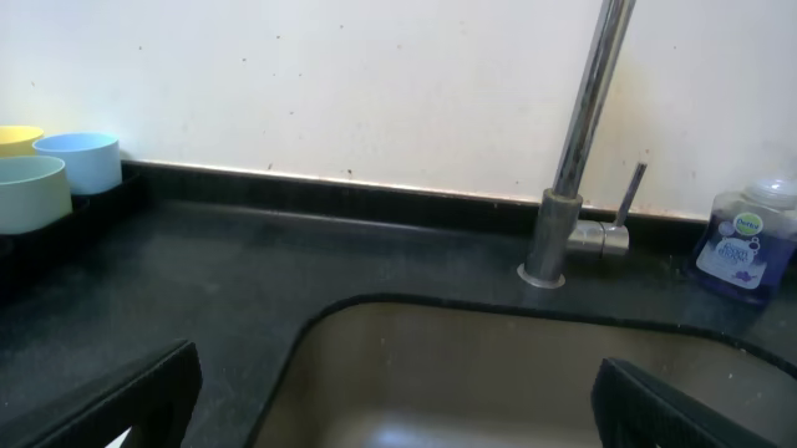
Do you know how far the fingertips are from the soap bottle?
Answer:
Looks like 43.3 centimeters.
